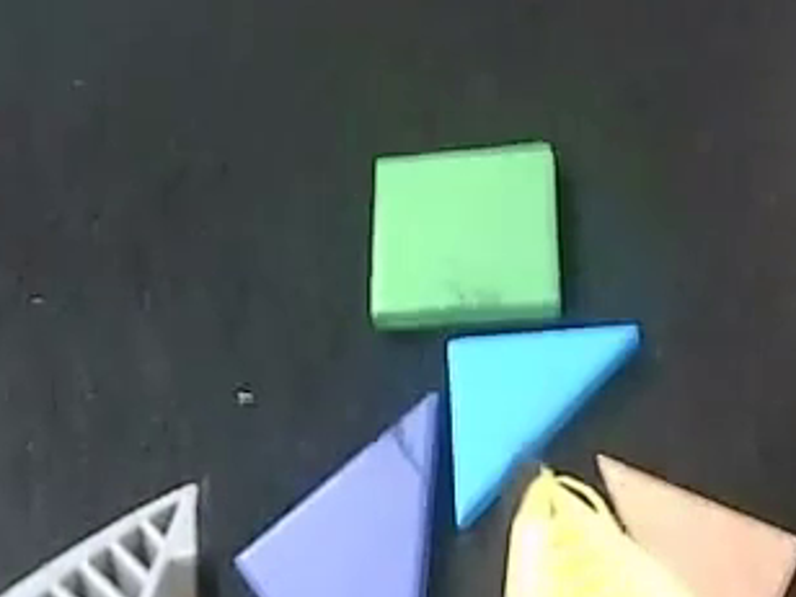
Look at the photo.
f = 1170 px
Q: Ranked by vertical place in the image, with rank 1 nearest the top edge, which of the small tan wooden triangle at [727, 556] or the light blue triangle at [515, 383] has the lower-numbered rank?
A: The light blue triangle
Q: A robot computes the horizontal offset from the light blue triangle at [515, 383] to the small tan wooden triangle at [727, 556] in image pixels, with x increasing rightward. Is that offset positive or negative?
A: Positive
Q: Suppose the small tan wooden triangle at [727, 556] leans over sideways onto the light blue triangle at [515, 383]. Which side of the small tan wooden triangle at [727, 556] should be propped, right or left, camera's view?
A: Left
